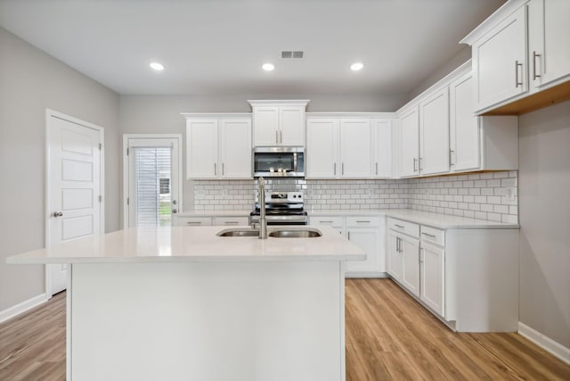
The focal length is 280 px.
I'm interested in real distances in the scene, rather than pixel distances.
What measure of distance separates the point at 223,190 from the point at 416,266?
2.91 m

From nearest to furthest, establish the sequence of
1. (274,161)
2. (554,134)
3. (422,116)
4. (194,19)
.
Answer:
1. (554,134)
2. (194,19)
3. (422,116)
4. (274,161)

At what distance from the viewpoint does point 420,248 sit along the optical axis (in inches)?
114

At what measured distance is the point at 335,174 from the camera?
4.09 metres

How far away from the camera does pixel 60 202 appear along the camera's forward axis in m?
3.31

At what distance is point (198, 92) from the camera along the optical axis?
4391 millimetres

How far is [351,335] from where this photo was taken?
2365mm

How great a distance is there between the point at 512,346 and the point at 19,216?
14.9 feet

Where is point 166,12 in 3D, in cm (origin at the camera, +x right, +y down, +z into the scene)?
(-103, -154, 244)

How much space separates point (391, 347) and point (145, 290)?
183 cm

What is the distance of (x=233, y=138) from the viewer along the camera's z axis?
13.5 ft

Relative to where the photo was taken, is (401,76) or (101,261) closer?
(101,261)

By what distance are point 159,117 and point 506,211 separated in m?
4.64

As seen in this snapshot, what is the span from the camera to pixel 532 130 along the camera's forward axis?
2229 millimetres

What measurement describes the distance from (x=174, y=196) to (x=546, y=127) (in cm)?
446

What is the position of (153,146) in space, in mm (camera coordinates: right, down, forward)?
(-2100, -698, 4508)

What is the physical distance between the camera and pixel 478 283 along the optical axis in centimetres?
239

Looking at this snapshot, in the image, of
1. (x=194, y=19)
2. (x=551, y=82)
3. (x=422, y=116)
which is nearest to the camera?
(x=551, y=82)

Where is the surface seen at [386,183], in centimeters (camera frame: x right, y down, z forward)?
(159, -11, 442)

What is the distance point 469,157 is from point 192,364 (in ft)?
8.68

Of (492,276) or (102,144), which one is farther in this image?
(102,144)

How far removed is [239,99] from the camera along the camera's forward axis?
14.7ft

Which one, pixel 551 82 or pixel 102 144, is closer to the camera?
pixel 551 82
